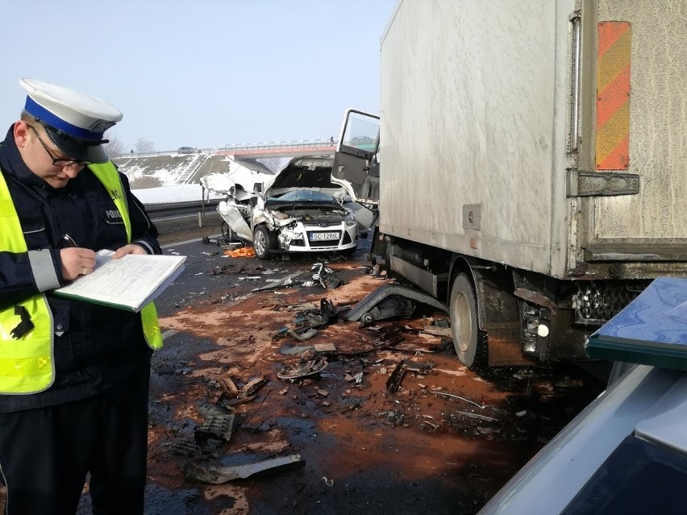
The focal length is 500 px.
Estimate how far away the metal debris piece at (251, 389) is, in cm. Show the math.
Opposite edges: (239, 398), (265, 377)
Actual span ≈ 30.3 cm
Apparent span = √((265 - 239)² + (398 - 377)²) = 33 px
Distance from the camera = focal length · actual span / apparent span = 500 · 30.3 / 33 = 459.1 cm
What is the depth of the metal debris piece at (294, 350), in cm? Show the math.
Opposite edges: (280, 351), (313, 349)
Actual span ≈ 36.9 cm
Apparent span = √((313 - 280)² + (351 - 349)²) = 33 px
Distance from the camera = focal length · actual span / apparent span = 500 · 36.9 / 33 = 559.1 cm
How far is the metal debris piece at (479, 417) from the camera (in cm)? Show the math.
Opposite edges: (456, 411), (498, 421)
Actual span ≈ 33.2 cm
Apparent span = √((498 - 456)² + (421 - 411)²) = 43 px
Distance from the camera = focal length · actual span / apparent span = 500 · 33.2 / 43 = 386.0 cm
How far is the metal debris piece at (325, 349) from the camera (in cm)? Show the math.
Opposite edges: (313, 349), (336, 348)
Actual span ≈ 24.4 cm
Apparent span = √((336 - 313)² + (349 - 348)²) = 23 px
Distance from the camera = focal length · actual span / apparent span = 500 · 24.4 / 23 = 530.4 cm
